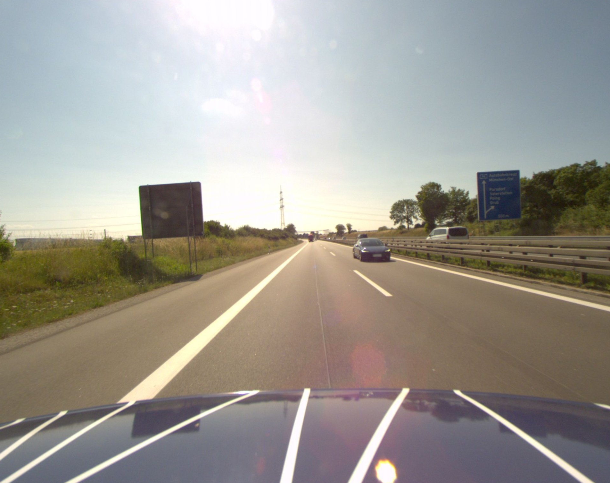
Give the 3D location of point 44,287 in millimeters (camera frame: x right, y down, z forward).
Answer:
(-8128, 1428, 9176)

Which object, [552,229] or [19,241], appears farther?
[552,229]

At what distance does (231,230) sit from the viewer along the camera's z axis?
1633 inches

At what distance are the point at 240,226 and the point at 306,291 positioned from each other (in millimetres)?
48432

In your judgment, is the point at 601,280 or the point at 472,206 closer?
the point at 601,280

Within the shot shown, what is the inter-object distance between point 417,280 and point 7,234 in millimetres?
14778

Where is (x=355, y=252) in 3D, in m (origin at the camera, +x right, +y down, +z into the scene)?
(3.82, 0.86, 22.01)

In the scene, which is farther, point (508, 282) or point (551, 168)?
point (551, 168)

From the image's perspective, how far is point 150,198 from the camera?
16250 millimetres

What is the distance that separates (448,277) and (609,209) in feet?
84.8

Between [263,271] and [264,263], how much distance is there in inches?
233

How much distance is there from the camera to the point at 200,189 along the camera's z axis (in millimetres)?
16157

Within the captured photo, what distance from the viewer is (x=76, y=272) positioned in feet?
34.4

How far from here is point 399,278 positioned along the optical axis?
11.1m

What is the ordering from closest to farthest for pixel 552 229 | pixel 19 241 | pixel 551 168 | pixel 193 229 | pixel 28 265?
pixel 28 265
pixel 19 241
pixel 193 229
pixel 552 229
pixel 551 168

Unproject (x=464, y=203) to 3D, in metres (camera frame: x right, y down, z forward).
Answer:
(31.97, -7.64, 58.32)

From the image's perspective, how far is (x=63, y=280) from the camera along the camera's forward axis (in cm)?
967

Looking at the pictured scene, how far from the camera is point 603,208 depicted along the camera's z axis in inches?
1030

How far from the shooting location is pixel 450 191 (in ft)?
203

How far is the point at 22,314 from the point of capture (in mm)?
7312

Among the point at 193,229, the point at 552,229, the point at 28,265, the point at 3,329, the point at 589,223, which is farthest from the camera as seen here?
the point at 552,229

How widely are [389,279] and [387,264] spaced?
572 cm

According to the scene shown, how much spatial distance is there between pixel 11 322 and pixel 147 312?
3.16 m
